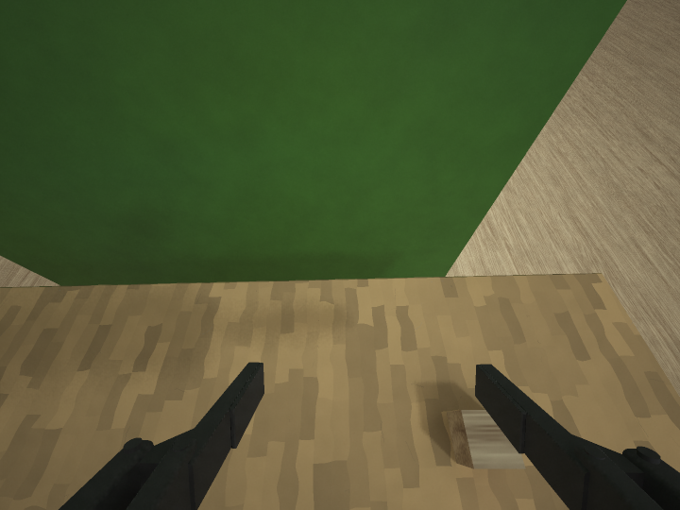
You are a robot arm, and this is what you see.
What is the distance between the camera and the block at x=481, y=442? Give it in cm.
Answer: The camera is 17.2 cm from the block at x=481, y=442.
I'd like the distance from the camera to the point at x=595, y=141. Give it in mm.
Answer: It's 1516 mm away.
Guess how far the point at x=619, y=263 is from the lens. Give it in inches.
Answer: Roughly 42.6 in from the viewpoint.
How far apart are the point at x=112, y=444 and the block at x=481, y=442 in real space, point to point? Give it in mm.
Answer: 267 mm or so.
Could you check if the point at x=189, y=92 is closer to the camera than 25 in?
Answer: yes
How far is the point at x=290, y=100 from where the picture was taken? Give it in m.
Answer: Looks like 0.326 m.
